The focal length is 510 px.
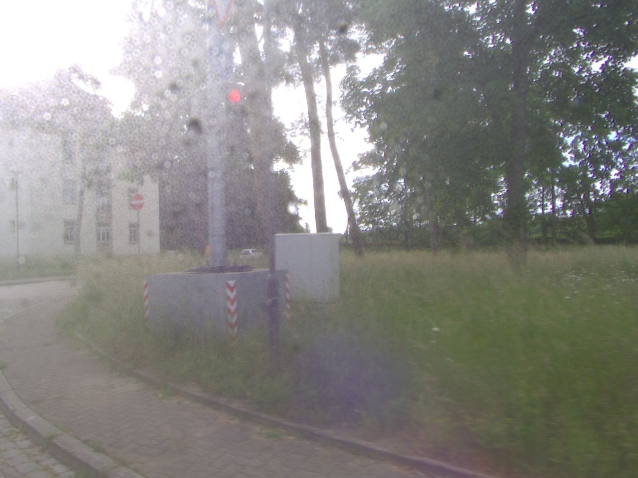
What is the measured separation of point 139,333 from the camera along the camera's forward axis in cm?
602

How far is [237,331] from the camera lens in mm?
5519

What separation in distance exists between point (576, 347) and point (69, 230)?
1825 inches

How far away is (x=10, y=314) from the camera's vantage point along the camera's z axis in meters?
11.9

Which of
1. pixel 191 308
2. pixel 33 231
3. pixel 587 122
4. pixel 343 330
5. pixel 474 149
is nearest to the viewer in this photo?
pixel 343 330

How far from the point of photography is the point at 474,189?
56.2 ft

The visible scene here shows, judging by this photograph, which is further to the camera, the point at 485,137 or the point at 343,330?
the point at 485,137

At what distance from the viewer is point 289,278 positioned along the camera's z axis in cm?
707

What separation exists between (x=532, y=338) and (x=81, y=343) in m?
6.01

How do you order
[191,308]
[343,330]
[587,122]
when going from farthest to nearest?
[587,122] → [191,308] → [343,330]

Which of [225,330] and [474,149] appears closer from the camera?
[225,330]

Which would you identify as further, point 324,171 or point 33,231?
point 33,231

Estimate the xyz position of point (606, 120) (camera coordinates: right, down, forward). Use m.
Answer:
(8.13, -3.24, 15.84)

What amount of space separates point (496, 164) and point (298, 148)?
8.73 metres

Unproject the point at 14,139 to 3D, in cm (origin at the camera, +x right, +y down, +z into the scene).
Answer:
(-2625, -829, 4108)

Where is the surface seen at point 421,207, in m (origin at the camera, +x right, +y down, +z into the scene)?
(9.04, -2.72, 47.09)

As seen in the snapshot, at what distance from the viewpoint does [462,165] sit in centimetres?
1662

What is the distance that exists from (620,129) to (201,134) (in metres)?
13.7

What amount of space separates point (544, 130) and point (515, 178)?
202 centimetres

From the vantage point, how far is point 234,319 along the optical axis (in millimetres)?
5737

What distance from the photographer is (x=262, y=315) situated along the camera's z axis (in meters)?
5.17

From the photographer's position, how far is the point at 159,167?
21050mm

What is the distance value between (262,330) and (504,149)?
1334 centimetres
